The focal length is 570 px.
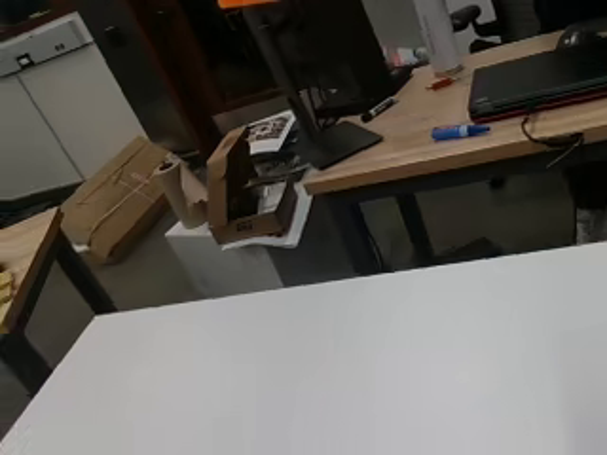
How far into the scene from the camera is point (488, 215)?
6.268 feet

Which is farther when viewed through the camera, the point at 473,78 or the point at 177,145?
the point at 177,145

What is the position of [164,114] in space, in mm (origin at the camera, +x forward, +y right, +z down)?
(3011, -740, -589)

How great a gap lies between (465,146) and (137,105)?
2.435 metres

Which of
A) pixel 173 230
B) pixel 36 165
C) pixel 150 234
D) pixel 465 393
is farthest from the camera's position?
pixel 36 165

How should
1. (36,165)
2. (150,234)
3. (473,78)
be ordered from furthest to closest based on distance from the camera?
(36,165) > (150,234) > (473,78)

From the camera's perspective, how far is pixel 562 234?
170.2cm

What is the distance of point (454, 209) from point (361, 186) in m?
1.055

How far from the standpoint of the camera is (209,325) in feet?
2.072

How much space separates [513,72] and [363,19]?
11.69 inches

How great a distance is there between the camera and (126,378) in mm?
605

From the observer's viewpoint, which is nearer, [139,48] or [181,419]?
[181,419]

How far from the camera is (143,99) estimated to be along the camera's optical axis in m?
2.992

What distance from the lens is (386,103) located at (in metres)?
1.195

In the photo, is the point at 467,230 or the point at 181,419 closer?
the point at 181,419

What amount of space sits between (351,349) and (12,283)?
84.5 cm

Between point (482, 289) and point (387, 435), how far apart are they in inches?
6.81

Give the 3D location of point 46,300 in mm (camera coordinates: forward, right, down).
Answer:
(2551, -1141, 322)

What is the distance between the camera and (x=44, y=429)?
0.580 meters

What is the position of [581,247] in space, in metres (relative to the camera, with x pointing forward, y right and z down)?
(0.535, 0.254, 0.018)

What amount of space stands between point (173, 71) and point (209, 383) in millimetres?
2498

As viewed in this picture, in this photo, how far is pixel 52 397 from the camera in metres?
0.621

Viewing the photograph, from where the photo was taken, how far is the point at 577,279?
19.79 inches
